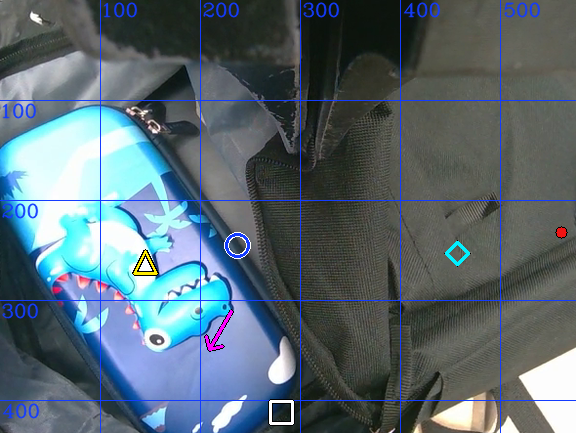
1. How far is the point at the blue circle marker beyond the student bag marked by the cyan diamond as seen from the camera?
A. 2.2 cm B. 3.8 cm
B
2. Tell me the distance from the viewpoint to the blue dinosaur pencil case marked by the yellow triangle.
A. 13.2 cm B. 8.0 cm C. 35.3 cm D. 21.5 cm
D
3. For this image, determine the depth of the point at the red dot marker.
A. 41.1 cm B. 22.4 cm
B
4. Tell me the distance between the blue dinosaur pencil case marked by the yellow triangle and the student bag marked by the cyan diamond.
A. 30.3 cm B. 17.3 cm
B
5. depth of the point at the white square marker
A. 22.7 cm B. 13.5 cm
A
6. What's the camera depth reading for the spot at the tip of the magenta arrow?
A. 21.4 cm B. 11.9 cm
A
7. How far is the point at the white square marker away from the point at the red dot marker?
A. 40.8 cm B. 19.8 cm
B
